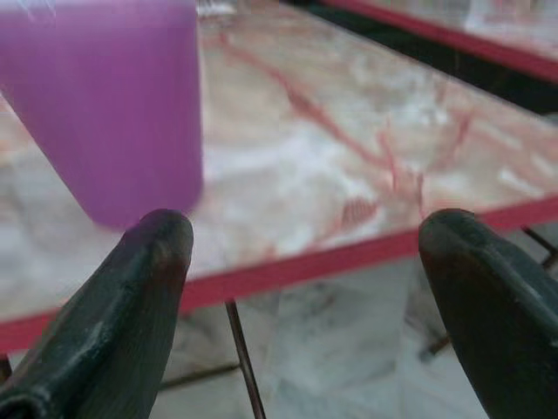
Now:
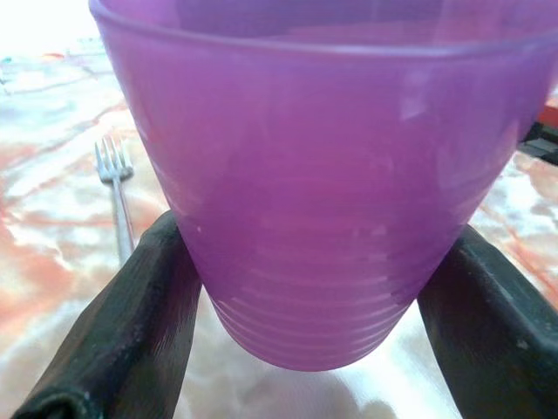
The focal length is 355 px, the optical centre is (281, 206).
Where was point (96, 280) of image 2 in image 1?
hidden
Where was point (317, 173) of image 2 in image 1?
out of view
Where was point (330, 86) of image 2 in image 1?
out of view
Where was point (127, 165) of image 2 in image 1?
hidden
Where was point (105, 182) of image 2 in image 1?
hidden
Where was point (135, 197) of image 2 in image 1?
hidden
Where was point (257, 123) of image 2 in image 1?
out of view
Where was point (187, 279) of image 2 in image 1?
on the gripper
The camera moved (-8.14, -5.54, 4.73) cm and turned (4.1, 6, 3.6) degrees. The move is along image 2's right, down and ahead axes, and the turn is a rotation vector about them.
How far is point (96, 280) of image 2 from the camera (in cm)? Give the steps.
Same point in image 1: hidden, so can't triangulate
Estimated depth ≈ 17.2 cm
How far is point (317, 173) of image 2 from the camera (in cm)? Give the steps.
Same point in image 1: out of view, so can't triangulate
Estimated depth ≈ 5.3 cm
